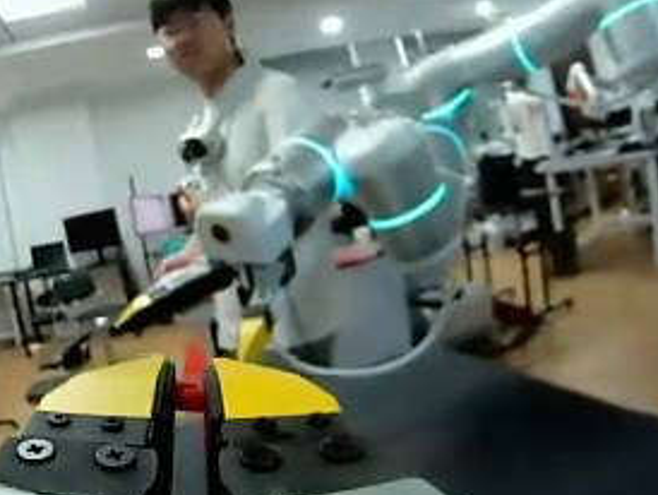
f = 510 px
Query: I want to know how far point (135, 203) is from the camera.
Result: about 4.5 meters
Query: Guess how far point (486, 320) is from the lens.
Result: about 2.7 meters
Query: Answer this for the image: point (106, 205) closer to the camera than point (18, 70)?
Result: no
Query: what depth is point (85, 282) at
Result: about 2.8 meters
